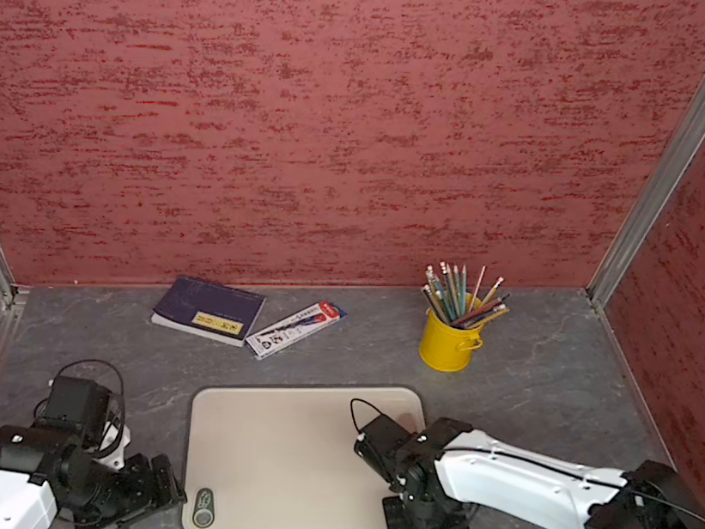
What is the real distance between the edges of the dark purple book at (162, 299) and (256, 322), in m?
0.189
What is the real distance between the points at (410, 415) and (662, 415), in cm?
45.1
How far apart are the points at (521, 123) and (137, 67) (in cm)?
60.2
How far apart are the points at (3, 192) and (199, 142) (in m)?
0.372
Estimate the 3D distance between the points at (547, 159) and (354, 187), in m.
0.324
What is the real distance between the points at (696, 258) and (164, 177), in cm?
88.6
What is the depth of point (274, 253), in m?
1.206
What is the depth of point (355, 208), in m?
1.125
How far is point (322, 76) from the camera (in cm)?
92.6
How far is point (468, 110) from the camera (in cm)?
97.0
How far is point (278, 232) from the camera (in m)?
1.171
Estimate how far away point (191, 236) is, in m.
1.173
